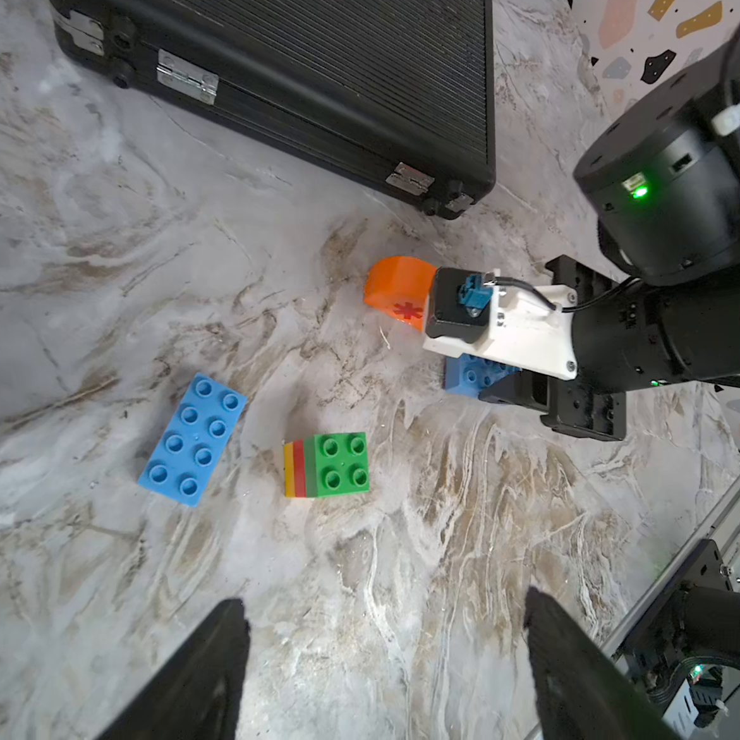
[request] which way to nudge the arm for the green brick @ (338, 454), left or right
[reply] left
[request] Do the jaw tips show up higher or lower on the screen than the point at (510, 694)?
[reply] higher
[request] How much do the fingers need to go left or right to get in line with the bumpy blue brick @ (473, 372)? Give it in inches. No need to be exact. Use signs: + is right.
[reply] 3
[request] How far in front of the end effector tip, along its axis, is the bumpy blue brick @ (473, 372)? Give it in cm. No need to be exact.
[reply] 24
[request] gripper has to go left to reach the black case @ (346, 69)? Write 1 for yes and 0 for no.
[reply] 1
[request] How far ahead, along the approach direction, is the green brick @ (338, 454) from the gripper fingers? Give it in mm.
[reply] 128
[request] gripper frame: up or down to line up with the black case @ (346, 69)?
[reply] up
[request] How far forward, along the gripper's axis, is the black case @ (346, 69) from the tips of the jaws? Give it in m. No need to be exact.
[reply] 0.28
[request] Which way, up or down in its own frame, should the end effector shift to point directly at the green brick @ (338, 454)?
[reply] down
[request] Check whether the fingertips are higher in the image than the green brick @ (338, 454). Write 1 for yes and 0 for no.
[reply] 0
